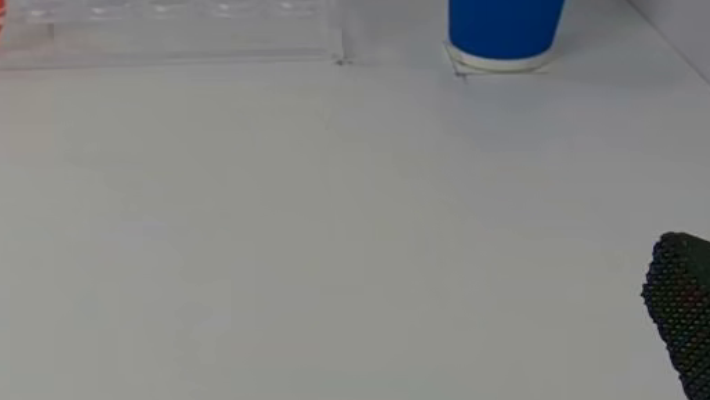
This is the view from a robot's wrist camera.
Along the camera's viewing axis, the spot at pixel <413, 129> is 47 centimetres out.
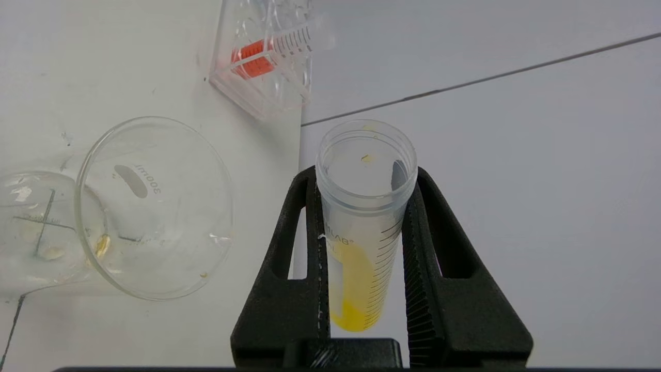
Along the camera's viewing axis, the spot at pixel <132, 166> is 24 centimetres out.
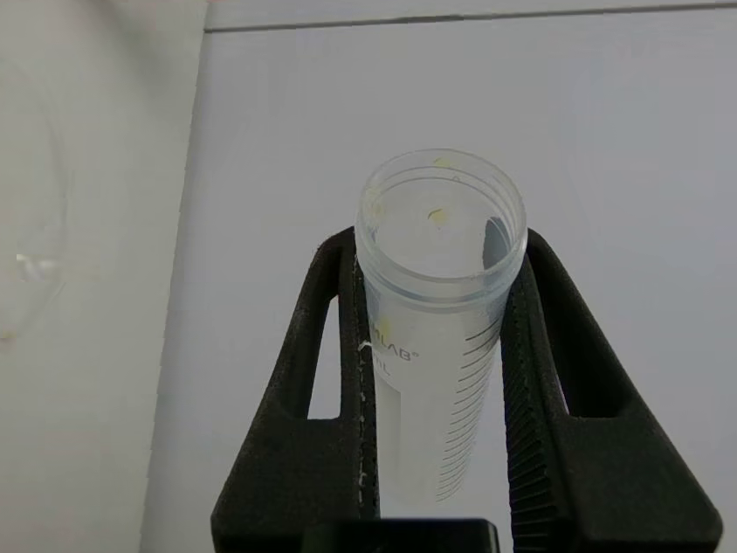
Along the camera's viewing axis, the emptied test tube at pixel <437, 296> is 14 centimetres out.
